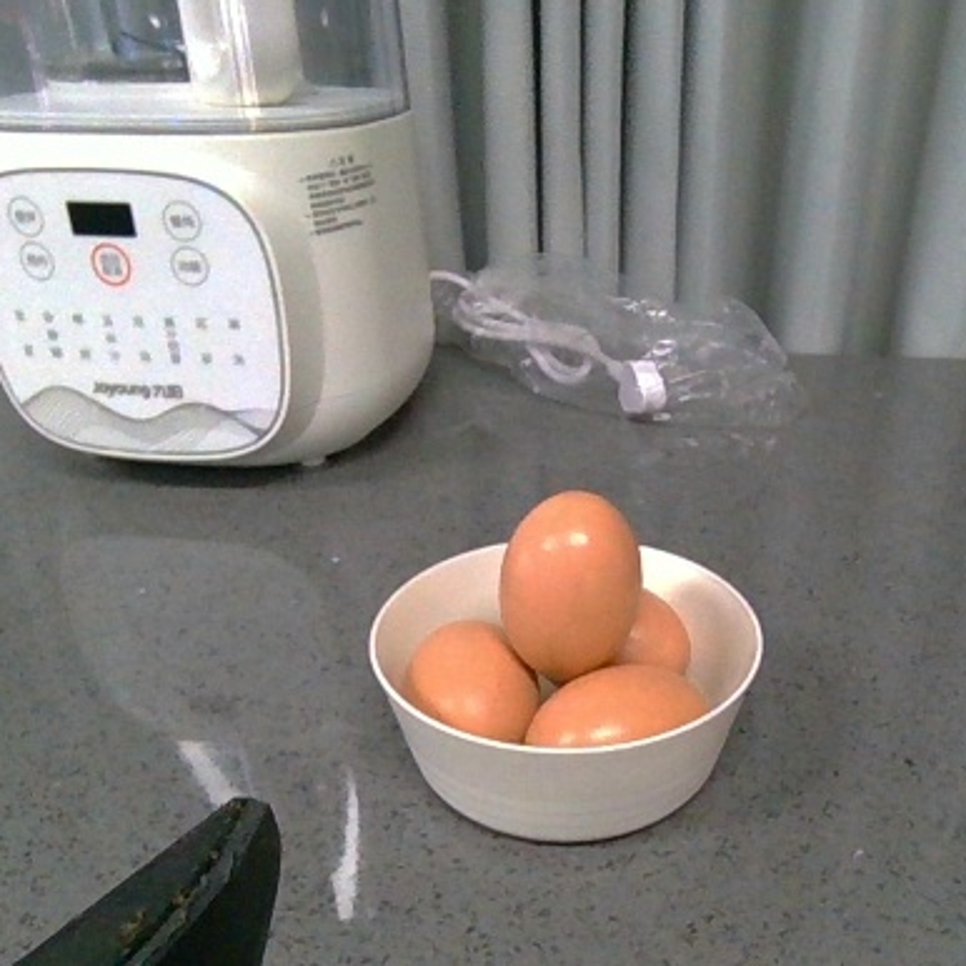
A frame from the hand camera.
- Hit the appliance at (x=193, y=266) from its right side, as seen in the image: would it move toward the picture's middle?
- no
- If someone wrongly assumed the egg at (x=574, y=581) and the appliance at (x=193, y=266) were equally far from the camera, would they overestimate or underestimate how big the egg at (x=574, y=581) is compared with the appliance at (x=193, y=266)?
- overestimate
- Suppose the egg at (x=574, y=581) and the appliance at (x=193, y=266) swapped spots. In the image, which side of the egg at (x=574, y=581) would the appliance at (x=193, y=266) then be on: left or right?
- right
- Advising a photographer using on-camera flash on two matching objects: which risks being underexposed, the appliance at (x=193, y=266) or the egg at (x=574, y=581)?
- the appliance
